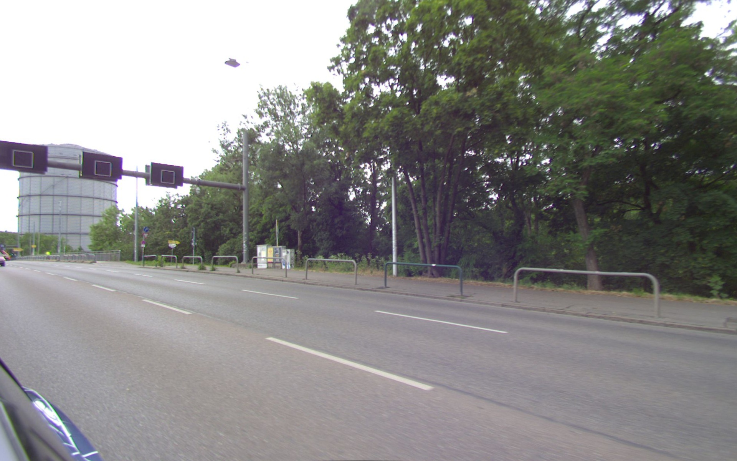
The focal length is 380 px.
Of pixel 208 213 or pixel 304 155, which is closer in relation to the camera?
pixel 304 155

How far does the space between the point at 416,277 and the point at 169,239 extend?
41.3 meters

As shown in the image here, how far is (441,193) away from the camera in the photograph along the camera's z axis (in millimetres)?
17122

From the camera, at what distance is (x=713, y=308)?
8.71 metres

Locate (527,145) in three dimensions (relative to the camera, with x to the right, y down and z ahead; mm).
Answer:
(4881, -2392, 11315)

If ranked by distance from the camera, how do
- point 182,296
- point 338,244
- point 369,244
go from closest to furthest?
point 182,296, point 338,244, point 369,244

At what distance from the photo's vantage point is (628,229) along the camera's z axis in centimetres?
1413

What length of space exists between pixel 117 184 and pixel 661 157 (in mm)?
25590

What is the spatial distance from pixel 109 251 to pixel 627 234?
56913 millimetres

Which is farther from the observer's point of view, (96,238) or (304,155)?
(96,238)

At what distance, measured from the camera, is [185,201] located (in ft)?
167

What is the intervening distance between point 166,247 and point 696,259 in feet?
159

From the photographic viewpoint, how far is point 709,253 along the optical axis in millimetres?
11669

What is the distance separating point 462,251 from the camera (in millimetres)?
30778

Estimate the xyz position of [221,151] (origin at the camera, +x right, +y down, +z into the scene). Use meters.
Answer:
(-11.17, -5.91, 30.20)

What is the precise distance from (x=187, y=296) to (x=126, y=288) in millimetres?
4235

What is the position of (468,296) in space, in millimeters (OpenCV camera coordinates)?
(3004, 1860, 10885)

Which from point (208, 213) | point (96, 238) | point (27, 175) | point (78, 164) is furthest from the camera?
point (96, 238)

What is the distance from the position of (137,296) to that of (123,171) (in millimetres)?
12414

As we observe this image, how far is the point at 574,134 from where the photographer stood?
40.2 ft

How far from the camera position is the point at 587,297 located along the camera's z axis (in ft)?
33.9

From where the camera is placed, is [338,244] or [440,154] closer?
[440,154]

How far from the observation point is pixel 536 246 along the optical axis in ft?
58.0
